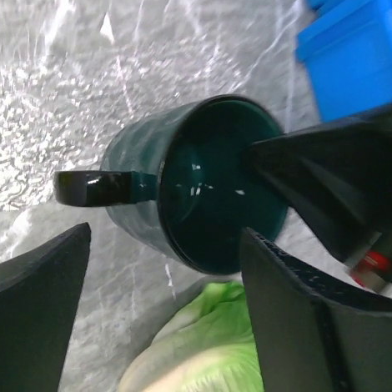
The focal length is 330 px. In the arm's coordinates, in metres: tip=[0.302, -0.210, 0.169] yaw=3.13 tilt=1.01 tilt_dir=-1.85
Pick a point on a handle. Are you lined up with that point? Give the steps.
Handle: at (99, 185)
Going straight down, the gripper lands at: (164, 232)
Error right in the picture ≈ -0.029 m
Error up in the picture ≈ 0.020 m
Picture right, in the arm's axes = (cos(yaw), sin(yaw)) = (cos(3.13), sin(3.13)) = (-1.000, 0.012)
Picture up, in the arm's axes = (-sin(yaw), cos(yaw)) = (-0.012, -1.000)
Move = error right × picture right + error up × picture up = -0.029 × (-1.000, 0.012) + 0.020 × (-0.012, -1.000) = (0.029, -0.020) m
Goal = tip + move = (0.302, -0.210) + (0.029, -0.020) = (0.331, -0.230) m
Distance to move = √(0.029² + (-0.020)²) = 0.035 m
Lined up (within 0.02 m)? 0.035 ≥ 0.02, so no
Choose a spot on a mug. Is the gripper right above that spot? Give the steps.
Mug: at (219, 192)
Going straight down, the gripper lands at: (164, 232)
Error right in the picture ≈ 0.054 m
Error up in the picture ≈ 0.025 m
Picture right, in the arm's axes = (cos(yaw), sin(yaw)) = (cos(3.13), sin(3.13)) = (-1.000, 0.012)
Picture up, in the arm's axes = (-sin(yaw), cos(yaw)) = (-0.012, -1.000)
Move = error right × picture right + error up × picture up = 0.054 × (-1.000, 0.012) + 0.025 × (-0.012, -1.000) = (-0.054, -0.024) m
Goal = tip + move = (0.302, -0.210) + (-0.054, -0.024) = (0.248, -0.234) m
Distance to move = √((-0.054)² + (-0.024)²) = 0.059 m
Lined up (within 0.02 m)? 0.059 ≥ 0.02, so no
